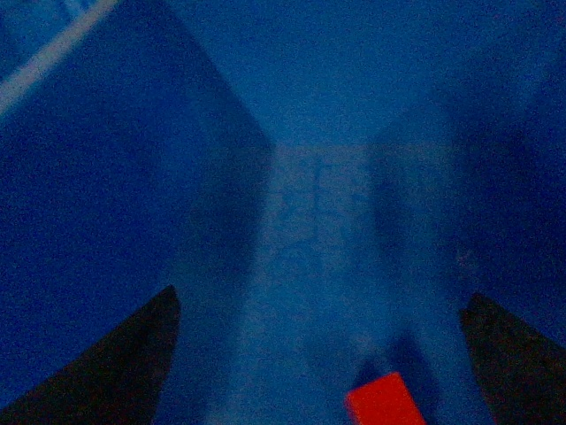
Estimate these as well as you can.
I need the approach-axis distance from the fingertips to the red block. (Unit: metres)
The axial distance from the jaws to the red block is 0.036 meters.
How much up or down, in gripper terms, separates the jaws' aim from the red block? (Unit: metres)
In the end effector frame, the vertical misalignment between the approach axis and the red block is 0.100 meters down.
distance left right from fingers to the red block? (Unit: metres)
The lateral shift required before the jaws line up with the red block is 0.039 meters to the right.
